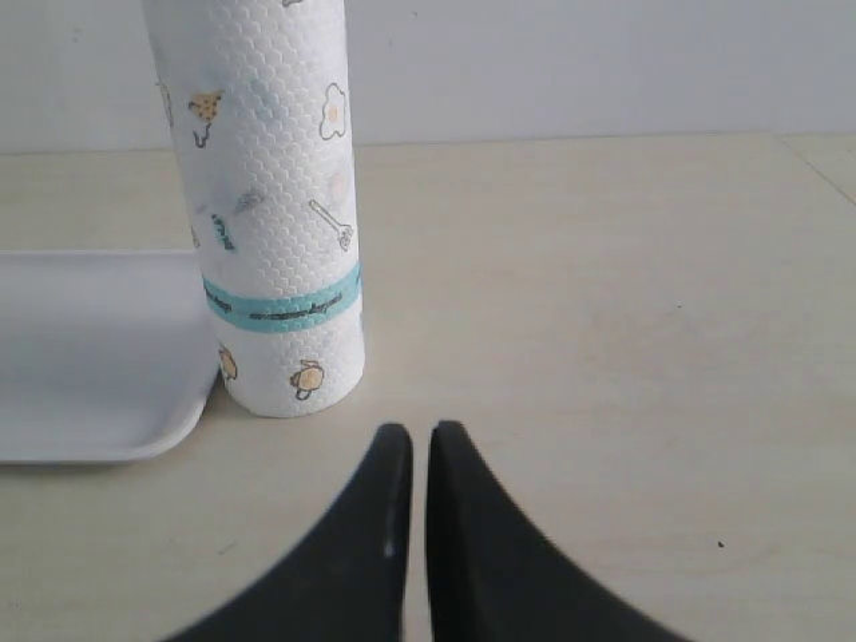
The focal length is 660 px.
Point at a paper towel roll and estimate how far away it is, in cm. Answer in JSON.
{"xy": [250, 70], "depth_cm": 26.3}
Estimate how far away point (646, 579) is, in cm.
28.7
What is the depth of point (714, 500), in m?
0.320
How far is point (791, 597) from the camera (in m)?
0.279
